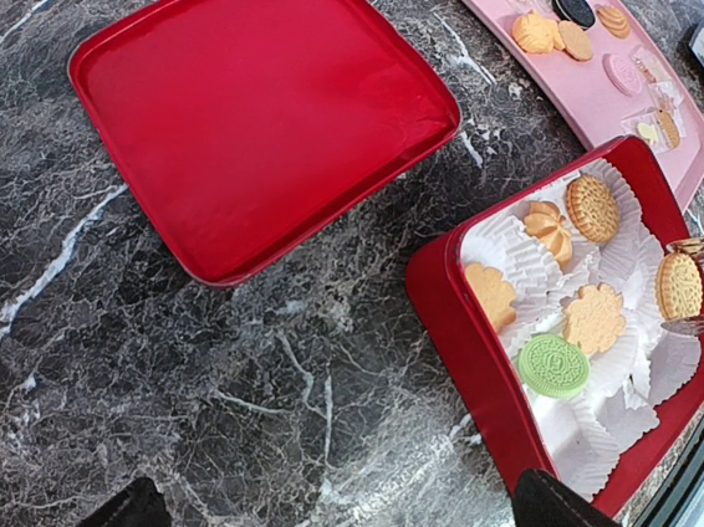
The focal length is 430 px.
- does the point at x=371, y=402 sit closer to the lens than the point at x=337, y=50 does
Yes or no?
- Yes.
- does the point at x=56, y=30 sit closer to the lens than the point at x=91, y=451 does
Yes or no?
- No.
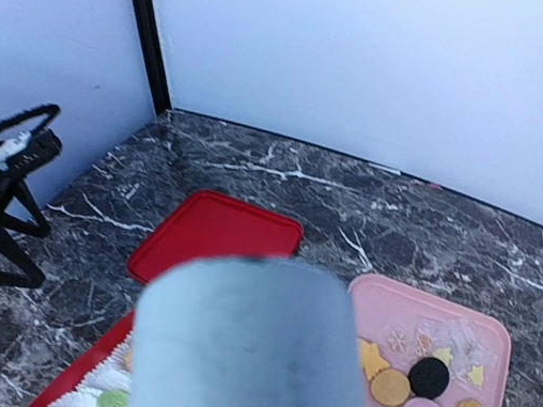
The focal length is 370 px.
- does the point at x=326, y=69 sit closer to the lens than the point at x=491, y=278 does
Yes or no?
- No.
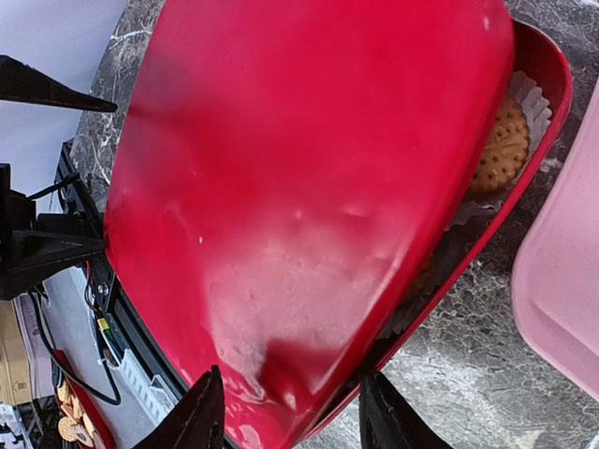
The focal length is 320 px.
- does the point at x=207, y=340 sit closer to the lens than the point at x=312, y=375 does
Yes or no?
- No.
